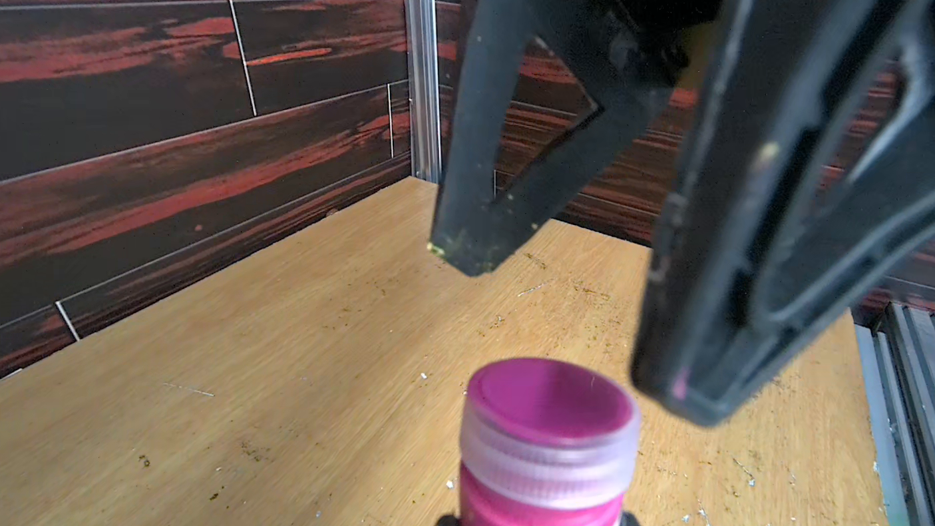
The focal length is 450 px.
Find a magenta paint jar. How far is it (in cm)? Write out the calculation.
Position in the image: (549, 436)
Edge pixels: (459, 483), (621, 503)
Size in the image = √((621 − 459)² + (503 − 483)²) = 163 px
Real size ≈ 2.8 cm
Depth = focal length × real size / size in the image = 450 × 2.8 / 163 = 7.7 cm
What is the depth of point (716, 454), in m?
0.375
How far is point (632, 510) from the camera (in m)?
0.329
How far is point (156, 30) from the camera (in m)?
0.405
